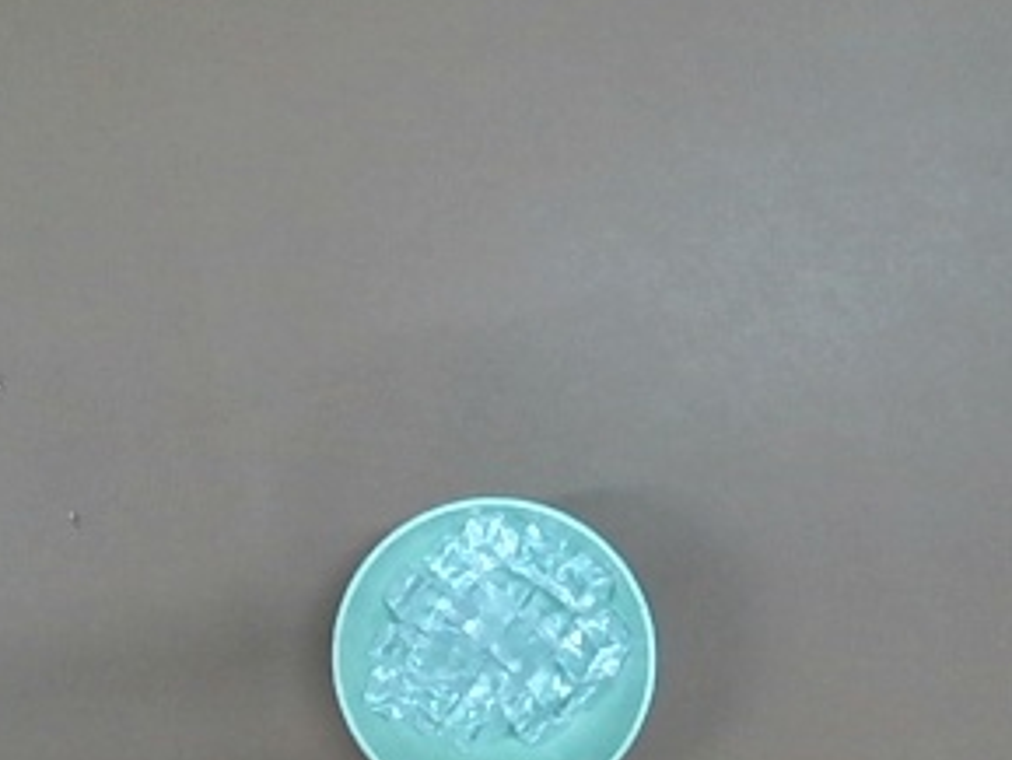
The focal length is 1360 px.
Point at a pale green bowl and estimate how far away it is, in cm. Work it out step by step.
Location: (495, 656)
Edge pixels: (334, 658), (656, 658)
Span in pixels = 656 - 334 = 322 px
Real span ≈ 13.4 cm
Depth = focal length × real span / span in pixels = 1360 × 13.4 / 322 = 56.6 cm
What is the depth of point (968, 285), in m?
0.593
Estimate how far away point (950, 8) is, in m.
0.580
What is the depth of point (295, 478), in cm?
60.9
